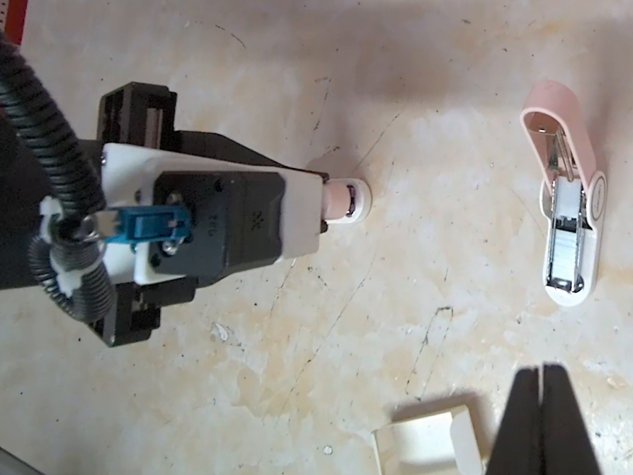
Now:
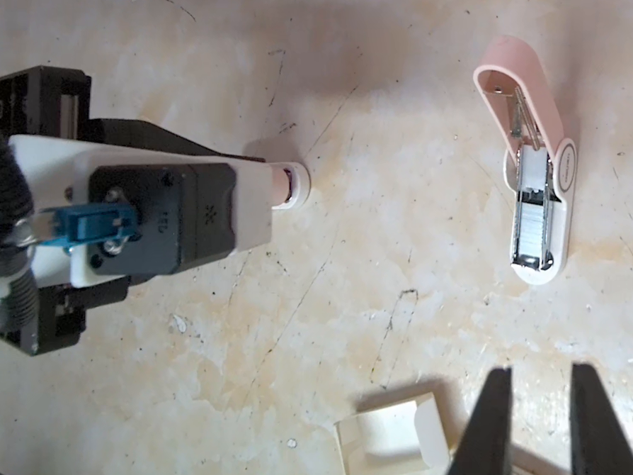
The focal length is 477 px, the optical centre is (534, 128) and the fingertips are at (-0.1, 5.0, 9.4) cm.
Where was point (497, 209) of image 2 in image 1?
[529, 233]
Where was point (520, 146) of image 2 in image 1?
[555, 177]
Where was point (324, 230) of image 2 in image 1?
[364, 247]
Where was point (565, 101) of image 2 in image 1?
[596, 136]
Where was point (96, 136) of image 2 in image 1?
[175, 146]
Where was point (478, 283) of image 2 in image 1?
[510, 303]
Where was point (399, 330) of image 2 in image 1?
[434, 344]
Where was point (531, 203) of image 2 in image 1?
[564, 230]
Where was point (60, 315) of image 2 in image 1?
[136, 310]
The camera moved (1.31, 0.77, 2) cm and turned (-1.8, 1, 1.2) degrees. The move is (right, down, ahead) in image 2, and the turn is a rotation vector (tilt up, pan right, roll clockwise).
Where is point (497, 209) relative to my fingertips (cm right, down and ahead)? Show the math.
Match in image 1: (529, 233)
Lens distortion: small
With the camera's turn undone = (529, 233) rotated by (1.8, -1, -1.2) degrees = (523, 218)
Shift in x = 523 − 497 = 26 px
Pixels from centre = 523 − 534 = -11 px
Depth = (focal length × move right − pixels from centre × move ahead) ÷ shift = (477 × 1.31 − (-11) × 2) ÷ 26 = (624.87 − (-22)) ÷ 26 = 646.87 ÷ 26 = 24.9 cm
Right of the camera ≈ -2.0 cm
Down from the camera ≈ 3.9 cm
Offset = (right, down, depth) − fingertips = (-2.0, 3.9, 24.9) − (-0.1, 5.0, 9.4) = (-1.9, -1.1, 15.5) cm
Between the fingers? no
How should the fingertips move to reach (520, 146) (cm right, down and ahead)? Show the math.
Match in image 1: (555, 177)
Lens distortion: small
With the camera's turn undone = (555, 177) rotated by (1.8, -1, -1.2) degrees = (547, 162)
Shift in x = 547 − 520 = 27 px
Pixels from centre = 547 − 534 = 13 px
Depth = (focal length × move right − pixels from centre × move ahead) ÷ shift = (477 × 1.31 − 13 × 2) ÷ 27 = (624.87 − 26) ÷ 27 = 598.87 ÷ 27 = 22.2 cm
Right of the camera = (x − centre x) × depth ÷ focal length = (520 − 534) × 22.2 ÷ 477 = -0.7 cm
Down from the camera = (y − centre y) × depth ÷ focal length = (146 − 128) × 22.2 ÷ 477 = 0.8 cm
Offset = (right, down, depth) − fingertips = (-0.7, 0.8, 22.2) − (-0.1, 5.0, 9.4) = (-0.6, -4.2, 12.8) cm
Between the fingers? no
